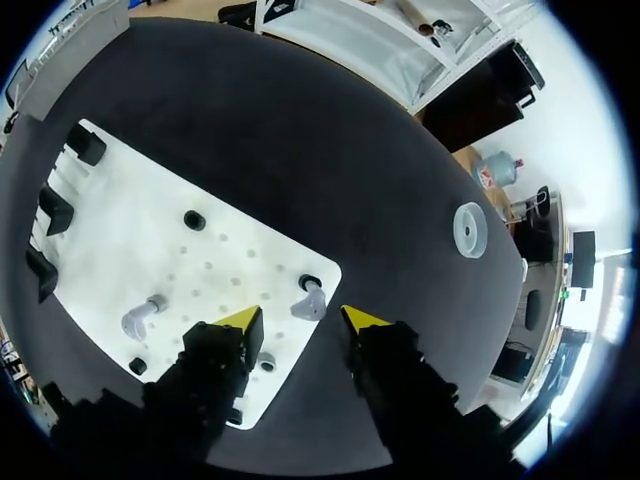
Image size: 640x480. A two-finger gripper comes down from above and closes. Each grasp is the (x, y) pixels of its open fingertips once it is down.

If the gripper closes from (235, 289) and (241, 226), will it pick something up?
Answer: No

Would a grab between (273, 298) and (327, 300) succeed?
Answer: Yes

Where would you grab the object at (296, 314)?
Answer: [[277, 323], [325, 273]]

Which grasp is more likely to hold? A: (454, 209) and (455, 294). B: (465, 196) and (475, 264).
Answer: B

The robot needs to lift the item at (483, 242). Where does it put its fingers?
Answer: [[465, 192], [479, 263]]

